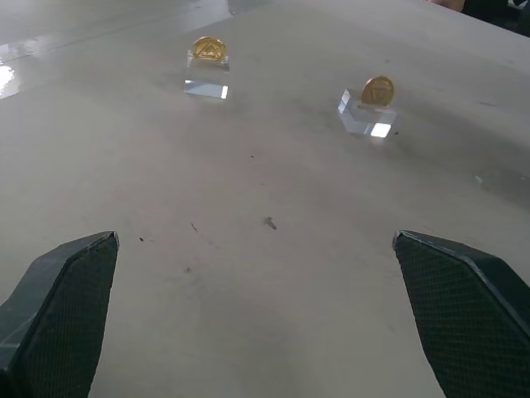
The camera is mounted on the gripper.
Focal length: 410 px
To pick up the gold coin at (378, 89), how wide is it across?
0.021 meters

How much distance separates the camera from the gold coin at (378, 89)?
0.266 meters

